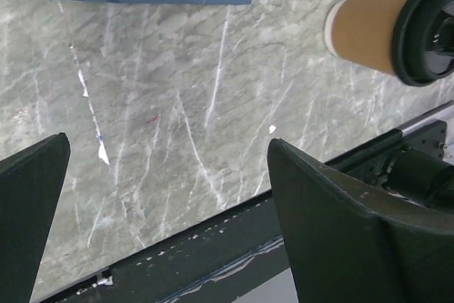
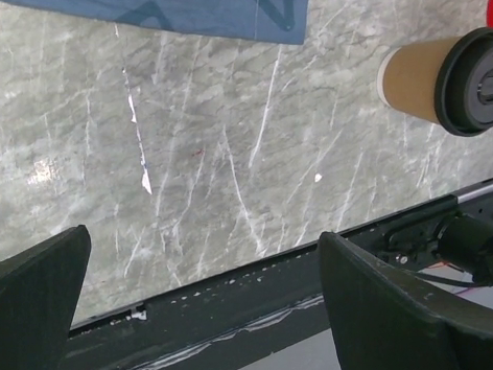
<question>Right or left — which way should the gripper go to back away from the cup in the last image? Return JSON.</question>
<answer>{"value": "left"}</answer>
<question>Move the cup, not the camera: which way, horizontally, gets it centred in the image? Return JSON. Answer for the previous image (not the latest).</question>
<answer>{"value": "left"}</answer>
